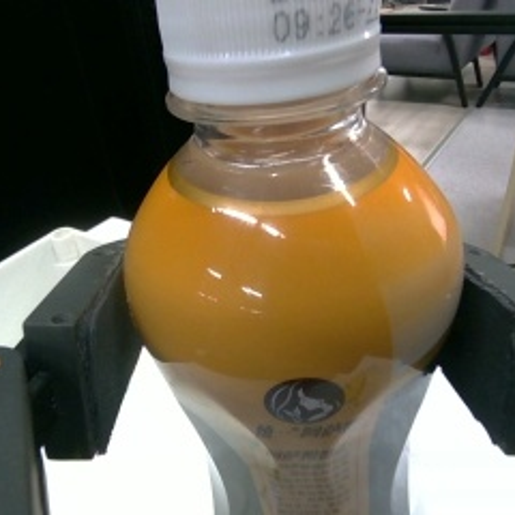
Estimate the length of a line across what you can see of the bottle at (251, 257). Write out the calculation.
Real span ≈ 5.5 cm
Opposite edges: (125, 257), (460, 257)
Span in pixels = 460 - 125 = 335 px
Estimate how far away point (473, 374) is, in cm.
8.5
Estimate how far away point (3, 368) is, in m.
0.066
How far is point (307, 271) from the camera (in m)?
0.063
